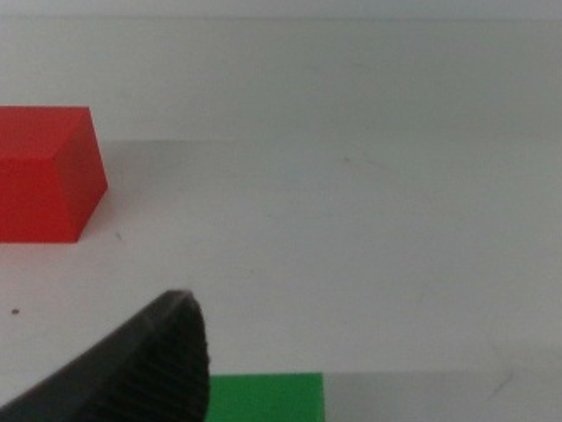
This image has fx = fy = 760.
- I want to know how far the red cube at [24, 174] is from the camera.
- 36.0 cm
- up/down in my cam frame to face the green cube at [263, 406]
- down
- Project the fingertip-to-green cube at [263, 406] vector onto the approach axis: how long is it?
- 8.7 cm
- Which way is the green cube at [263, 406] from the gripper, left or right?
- left
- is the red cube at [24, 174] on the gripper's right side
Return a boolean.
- false
